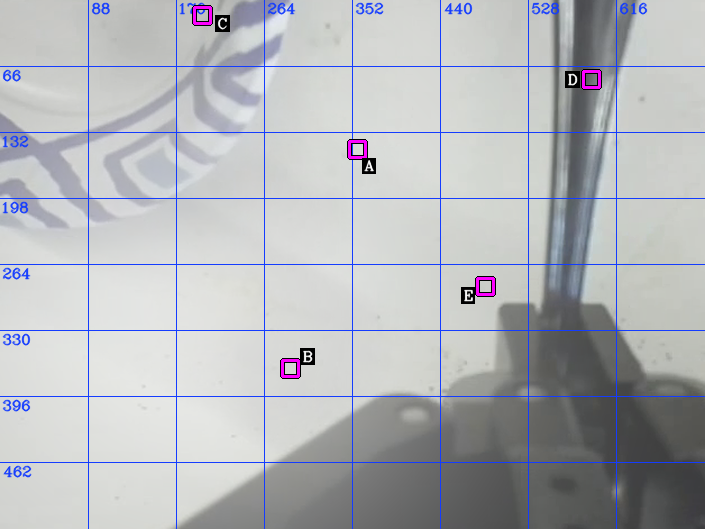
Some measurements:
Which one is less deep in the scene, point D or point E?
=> Point D.
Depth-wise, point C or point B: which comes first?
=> Point C.
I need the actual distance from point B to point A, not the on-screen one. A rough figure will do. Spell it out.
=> Eight centimetres.
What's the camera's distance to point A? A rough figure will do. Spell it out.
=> Twenty-four centimetres.
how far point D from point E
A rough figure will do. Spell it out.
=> Twelve centimetres.
